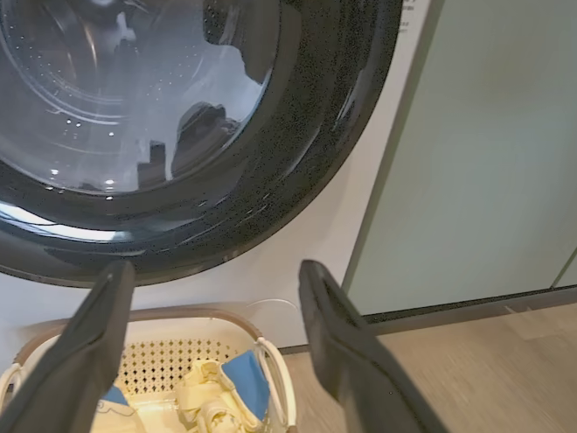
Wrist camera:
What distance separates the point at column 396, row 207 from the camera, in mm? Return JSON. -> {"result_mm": 569}
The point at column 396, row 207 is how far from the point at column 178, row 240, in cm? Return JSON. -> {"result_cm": 28.3}
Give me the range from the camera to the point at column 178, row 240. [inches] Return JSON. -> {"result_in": 17.1}
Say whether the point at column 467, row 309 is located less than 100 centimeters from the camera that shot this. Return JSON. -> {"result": true}
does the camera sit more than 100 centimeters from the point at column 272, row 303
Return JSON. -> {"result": false}
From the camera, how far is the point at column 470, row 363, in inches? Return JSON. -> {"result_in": 30.2}
